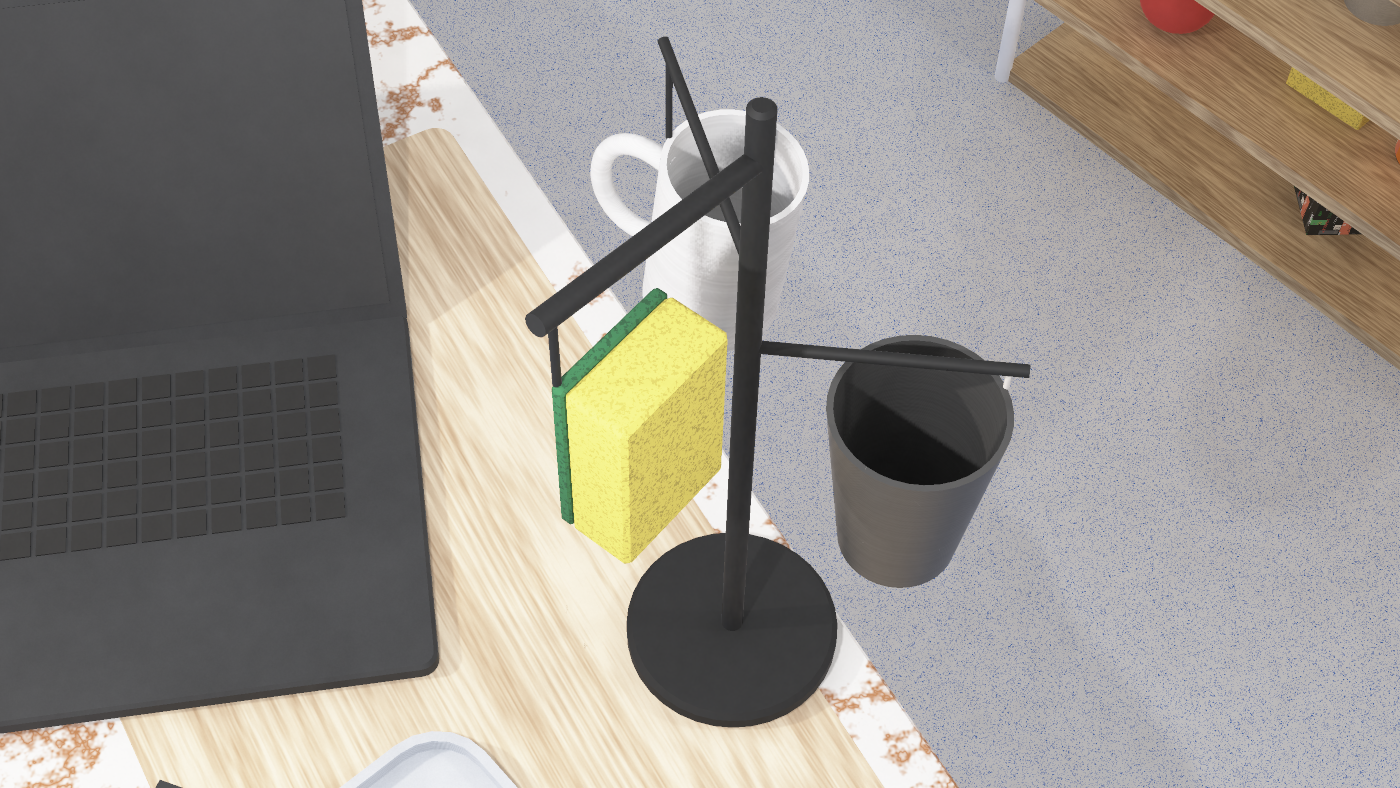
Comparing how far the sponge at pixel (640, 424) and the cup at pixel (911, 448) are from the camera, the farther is the cup.
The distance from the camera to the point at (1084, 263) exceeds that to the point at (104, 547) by 1022 millimeters.
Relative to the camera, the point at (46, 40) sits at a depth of 1068 millimeters.
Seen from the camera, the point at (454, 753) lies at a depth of 1021 millimeters.
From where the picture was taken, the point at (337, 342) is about 1156 millimeters away.
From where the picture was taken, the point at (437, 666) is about 1052 millimeters away.
